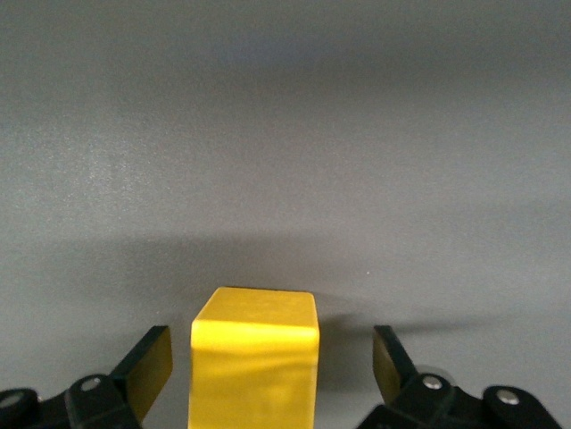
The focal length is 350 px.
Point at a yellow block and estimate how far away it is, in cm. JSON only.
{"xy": [254, 337], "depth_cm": 12.5}
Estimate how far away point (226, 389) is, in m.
0.13
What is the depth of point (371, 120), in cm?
17.0
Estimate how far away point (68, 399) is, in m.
0.10
